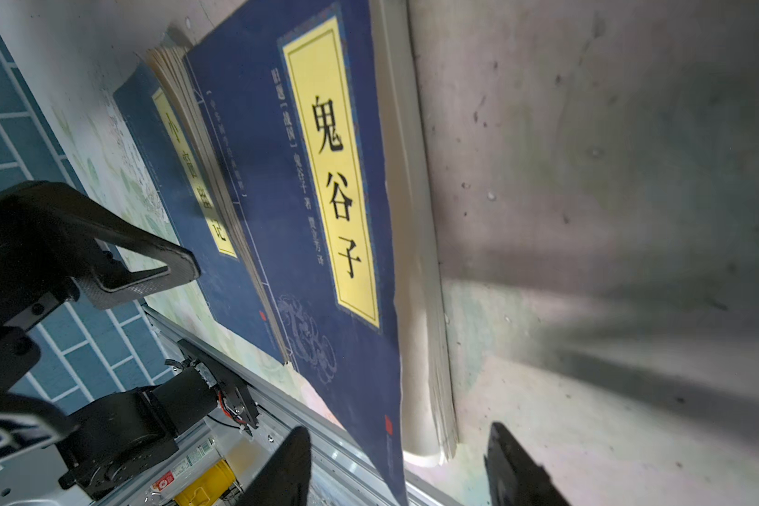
Sweeping right in the camera image, does the gripper travel away from or toward the book?
=> away from
On which side of the book, right or left as the camera sees it, should a brace go so it doesn't tip when the gripper pushes it sideways?
=> left
